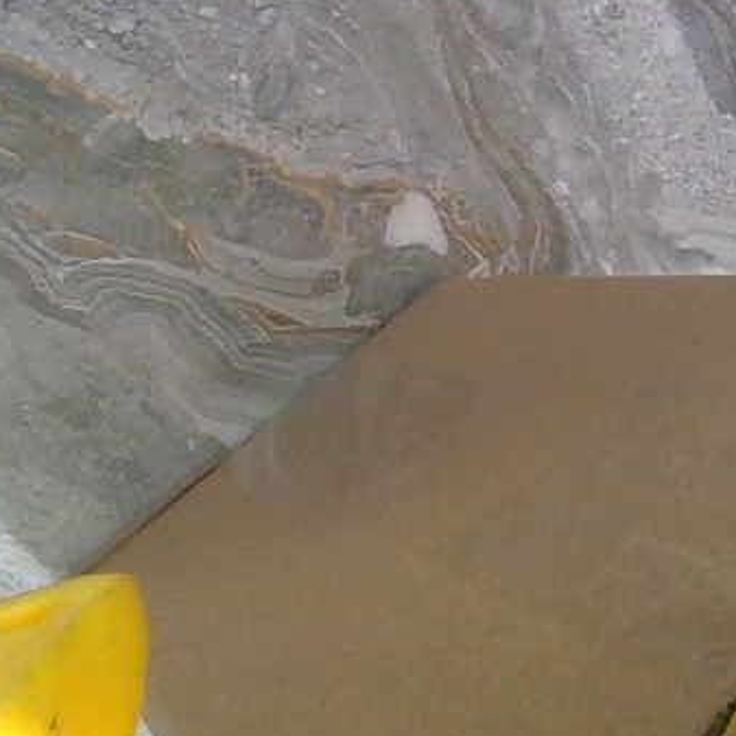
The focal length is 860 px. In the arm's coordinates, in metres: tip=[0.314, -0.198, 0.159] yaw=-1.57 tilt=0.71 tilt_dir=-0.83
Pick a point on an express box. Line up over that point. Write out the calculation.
Express box: at (562, 531)
Going straight down, the gripper lands at: (146, 438)
Error right in the image ≈ 0.029 m
Error up in the image ≈ 0.001 m
Image right, in the arm's axes = (cos(yaw), sin(yaw)) = (cos(-1.57), sin(-1.57)) = (0.001, -1.000)
Image up, in the arm's axes = (-sin(yaw), cos(yaw)) = (1.000, 0.001)
Move = error right × image right + error up × image up = 0.029 × (0.001, -1.000) + 0.001 × (1.000, 0.001) = (0.001, -0.029) m
Target = tip + move = (0.314, -0.198) + (0.001, -0.029) = (0.315, -0.227) m
Distance to move = √(0.001² + (-0.029)²) = 0.029 m
Lined up already (within 0.02 m)? 0.029 ≥ 0.02, so no
